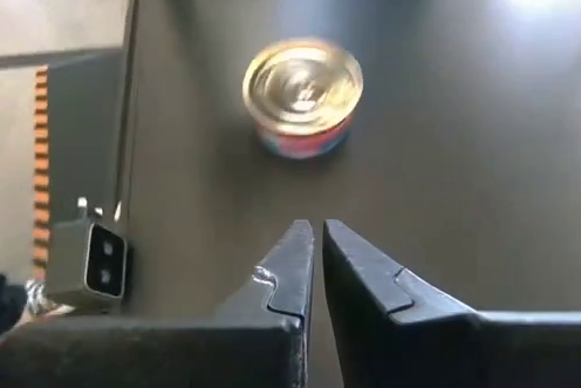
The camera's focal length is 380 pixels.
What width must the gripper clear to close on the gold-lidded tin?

~8.2 centimetres

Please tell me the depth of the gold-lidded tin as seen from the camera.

~28.4 centimetres

